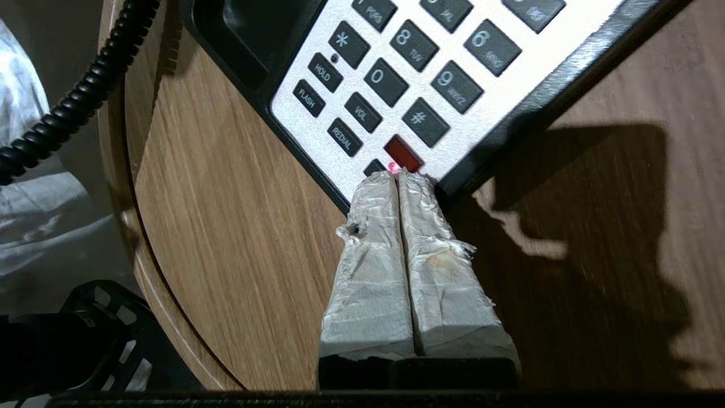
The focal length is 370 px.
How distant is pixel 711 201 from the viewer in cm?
12.1

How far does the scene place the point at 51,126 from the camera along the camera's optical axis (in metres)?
0.204

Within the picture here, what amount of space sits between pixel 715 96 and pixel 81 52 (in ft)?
1.746

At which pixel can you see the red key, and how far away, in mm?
[404,154], 134 mm

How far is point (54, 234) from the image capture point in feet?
1.493

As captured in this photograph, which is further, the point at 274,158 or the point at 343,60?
the point at 274,158

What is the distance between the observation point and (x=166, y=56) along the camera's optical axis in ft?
0.737

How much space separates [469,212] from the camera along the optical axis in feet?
0.515

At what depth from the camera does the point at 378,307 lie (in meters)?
0.072

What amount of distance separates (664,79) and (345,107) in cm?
11.1

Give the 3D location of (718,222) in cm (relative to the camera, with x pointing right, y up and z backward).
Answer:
(12.0, -0.4, -12.1)

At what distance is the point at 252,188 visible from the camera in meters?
0.208

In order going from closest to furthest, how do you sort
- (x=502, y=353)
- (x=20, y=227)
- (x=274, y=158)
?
(x=502, y=353)
(x=274, y=158)
(x=20, y=227)

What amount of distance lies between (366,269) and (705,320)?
13.2 cm

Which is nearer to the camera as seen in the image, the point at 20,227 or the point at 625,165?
the point at 625,165

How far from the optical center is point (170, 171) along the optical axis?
241 millimetres

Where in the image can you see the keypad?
(408, 79)

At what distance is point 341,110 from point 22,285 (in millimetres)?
558

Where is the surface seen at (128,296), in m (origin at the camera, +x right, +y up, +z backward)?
(-0.311, -0.115, -0.481)
